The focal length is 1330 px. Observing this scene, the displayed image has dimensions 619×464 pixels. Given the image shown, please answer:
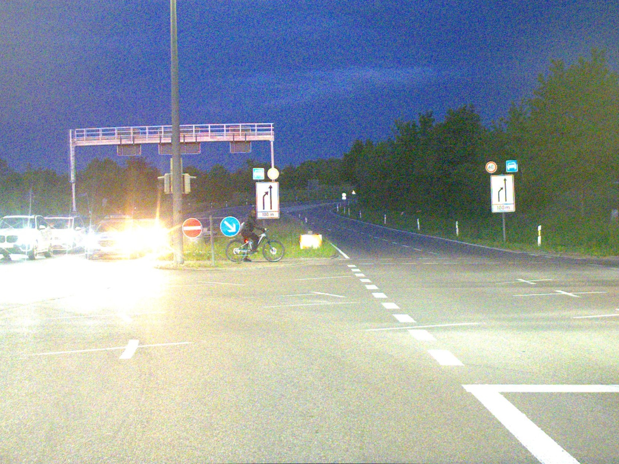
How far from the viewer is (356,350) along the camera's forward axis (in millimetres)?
15722

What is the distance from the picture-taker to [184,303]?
24.3m

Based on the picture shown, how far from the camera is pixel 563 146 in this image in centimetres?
6859

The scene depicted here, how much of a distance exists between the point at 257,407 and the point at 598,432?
2769 mm

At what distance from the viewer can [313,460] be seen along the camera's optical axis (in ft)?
27.8

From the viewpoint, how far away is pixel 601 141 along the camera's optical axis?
2641 inches

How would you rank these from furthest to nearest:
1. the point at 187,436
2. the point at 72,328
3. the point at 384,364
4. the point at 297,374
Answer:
the point at 72,328 → the point at 384,364 → the point at 297,374 → the point at 187,436

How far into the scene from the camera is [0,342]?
16.5 metres

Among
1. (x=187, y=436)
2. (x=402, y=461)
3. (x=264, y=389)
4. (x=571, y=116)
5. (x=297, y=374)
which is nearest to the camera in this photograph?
(x=402, y=461)

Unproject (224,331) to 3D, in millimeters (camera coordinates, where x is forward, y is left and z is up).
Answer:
(18206, 1167, -1361)

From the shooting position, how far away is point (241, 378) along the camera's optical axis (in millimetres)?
12899

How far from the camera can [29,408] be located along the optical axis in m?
10.7

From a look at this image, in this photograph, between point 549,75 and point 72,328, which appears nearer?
point 72,328

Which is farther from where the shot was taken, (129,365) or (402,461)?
(129,365)

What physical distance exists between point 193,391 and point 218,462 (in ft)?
11.3

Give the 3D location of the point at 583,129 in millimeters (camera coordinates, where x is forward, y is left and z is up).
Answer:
(67997, -14097, 5212)

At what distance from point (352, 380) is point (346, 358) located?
212cm

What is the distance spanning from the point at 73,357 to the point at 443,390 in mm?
4741

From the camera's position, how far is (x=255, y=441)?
9.11 m

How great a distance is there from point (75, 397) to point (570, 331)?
344 inches

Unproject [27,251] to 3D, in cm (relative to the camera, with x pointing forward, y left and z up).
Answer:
(4871, 1036, -72)

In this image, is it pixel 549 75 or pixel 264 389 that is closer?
pixel 264 389

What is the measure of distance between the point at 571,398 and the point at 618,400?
0.39 meters
